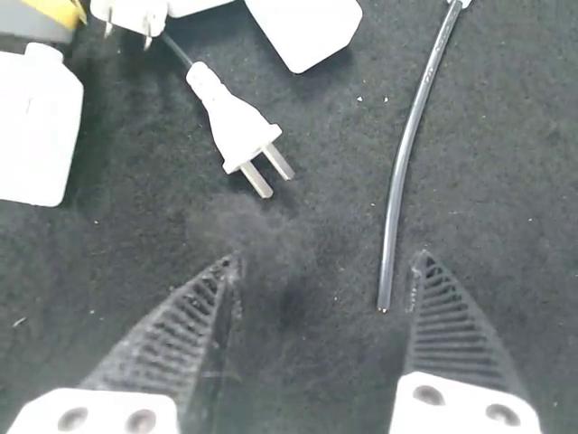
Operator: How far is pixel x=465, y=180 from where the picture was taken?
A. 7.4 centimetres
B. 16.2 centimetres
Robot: B
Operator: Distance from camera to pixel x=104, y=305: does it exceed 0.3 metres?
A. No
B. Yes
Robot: A
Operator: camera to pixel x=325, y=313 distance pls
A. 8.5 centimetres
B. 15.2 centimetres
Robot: B
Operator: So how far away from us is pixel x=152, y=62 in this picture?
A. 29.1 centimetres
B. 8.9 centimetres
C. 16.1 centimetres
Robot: C
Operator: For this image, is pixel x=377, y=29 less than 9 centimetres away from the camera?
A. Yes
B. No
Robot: B
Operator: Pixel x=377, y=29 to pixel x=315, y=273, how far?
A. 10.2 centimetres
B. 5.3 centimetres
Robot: A
